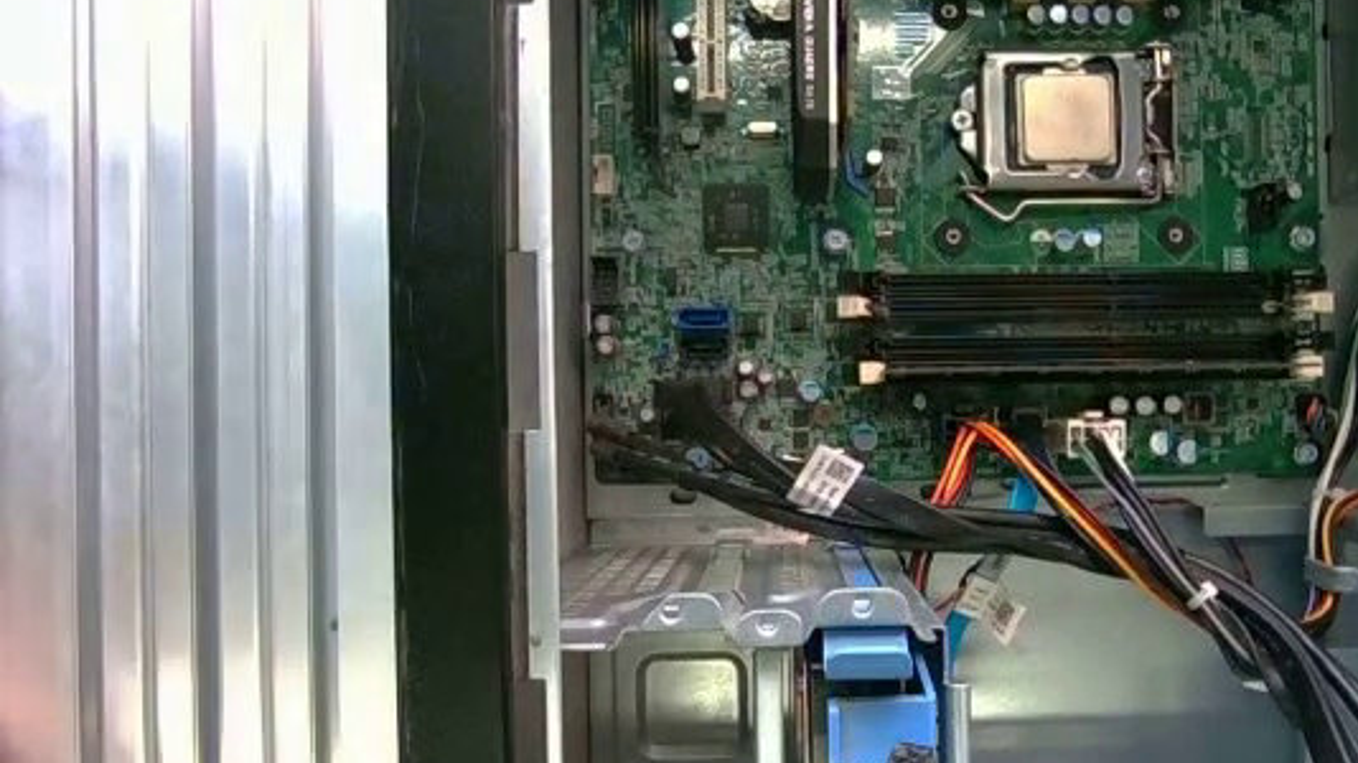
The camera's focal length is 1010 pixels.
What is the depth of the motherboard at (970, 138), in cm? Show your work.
True span ≈ 24.5 cm
Edges: (591, 138), (1318, 138)
Span in the image = 1318 - 591 = 727 px
Distance from the camera = focal length * true span / span in the image = 1010 * 24.5 / 727 = 34.0 cm
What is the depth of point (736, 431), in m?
0.271
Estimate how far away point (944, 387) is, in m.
0.331
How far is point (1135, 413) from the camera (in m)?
0.332
